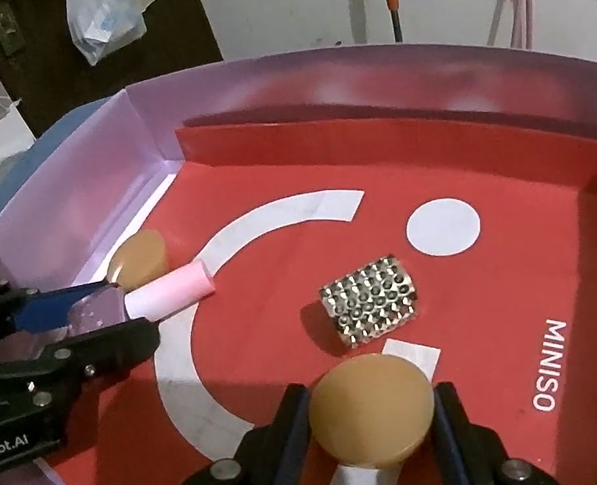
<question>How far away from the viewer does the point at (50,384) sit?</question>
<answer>4.6 in.</answer>
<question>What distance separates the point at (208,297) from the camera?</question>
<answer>7.3 in.</answer>
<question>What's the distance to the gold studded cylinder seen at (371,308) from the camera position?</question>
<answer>5.2 in.</answer>
